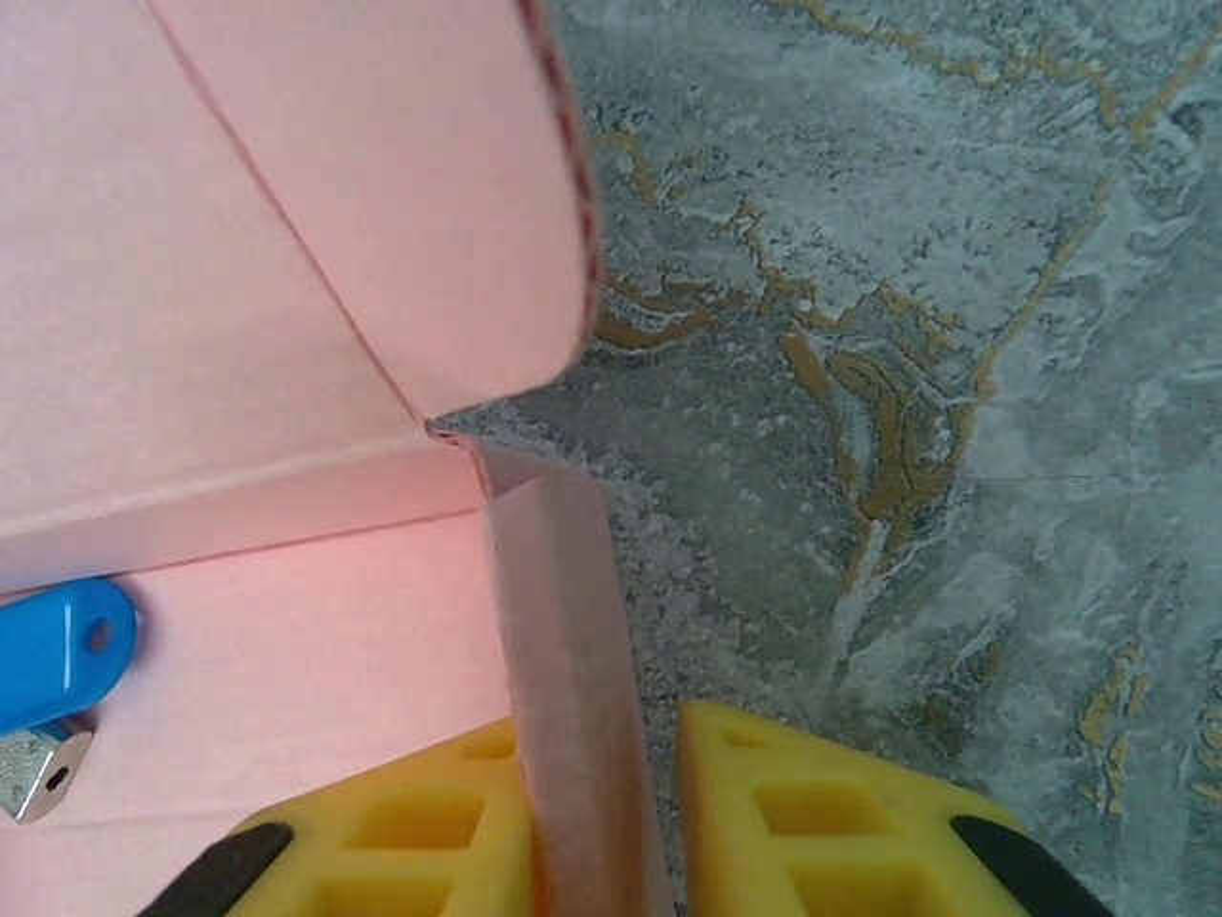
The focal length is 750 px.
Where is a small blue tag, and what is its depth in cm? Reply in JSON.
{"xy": [69, 635], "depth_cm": 11.7}
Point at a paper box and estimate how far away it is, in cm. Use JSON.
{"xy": [350, 554], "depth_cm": 11.5}
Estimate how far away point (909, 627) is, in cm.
9.6
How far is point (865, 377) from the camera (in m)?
0.097
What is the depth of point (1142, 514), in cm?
8.8
